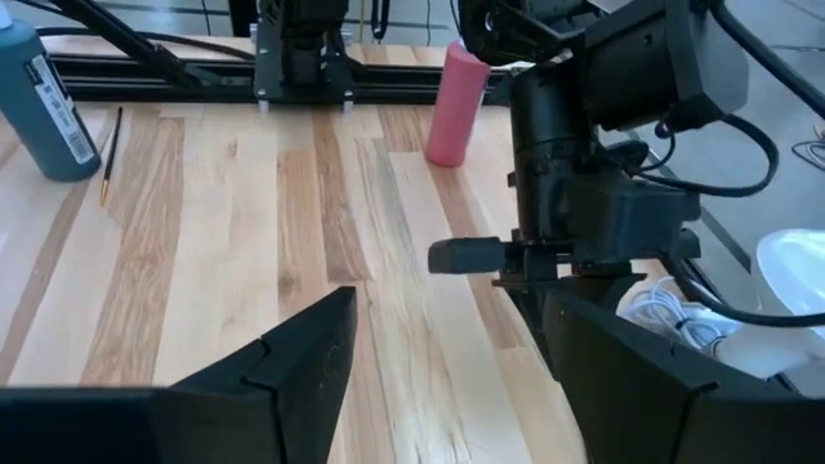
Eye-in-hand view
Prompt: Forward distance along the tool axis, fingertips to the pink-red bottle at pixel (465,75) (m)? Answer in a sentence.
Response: The fingertips would draw even with the pink-red bottle at pixel (465,75) after a forward move of 0.360 m.

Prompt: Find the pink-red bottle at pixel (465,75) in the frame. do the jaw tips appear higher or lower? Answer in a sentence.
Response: The jaw tips are lower in the frame.

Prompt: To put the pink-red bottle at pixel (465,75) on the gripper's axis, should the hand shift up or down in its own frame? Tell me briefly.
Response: Move up.

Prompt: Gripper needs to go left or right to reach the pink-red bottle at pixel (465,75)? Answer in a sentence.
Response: In the photo, the pink-red bottle at pixel (465,75) is found to the right of the gripper.

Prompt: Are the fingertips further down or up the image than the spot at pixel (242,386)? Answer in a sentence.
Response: In the image, the fingertips appear further up.

